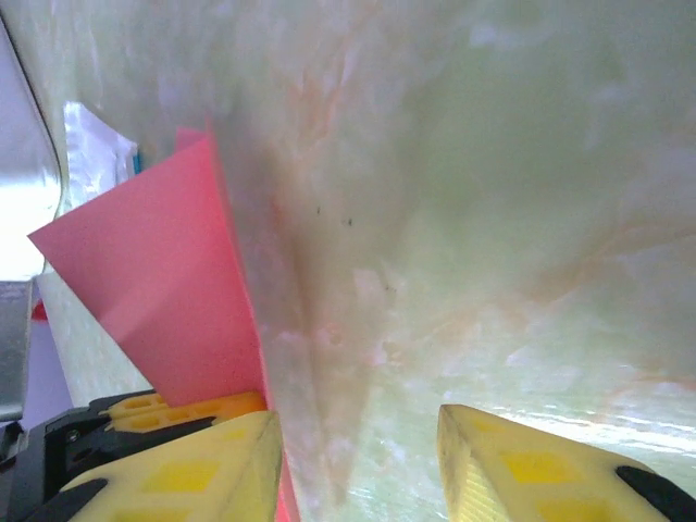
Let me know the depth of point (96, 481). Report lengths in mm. Somewhere near 64 mm.
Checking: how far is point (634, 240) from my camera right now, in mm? Around 98 mm.
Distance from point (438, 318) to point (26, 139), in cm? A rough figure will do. I'd say 41 cm.
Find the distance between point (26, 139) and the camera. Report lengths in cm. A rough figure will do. 37 cm from the camera.
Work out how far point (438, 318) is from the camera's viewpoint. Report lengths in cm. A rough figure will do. Roughly 14 cm from the viewpoint.
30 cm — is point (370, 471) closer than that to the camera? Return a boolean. True
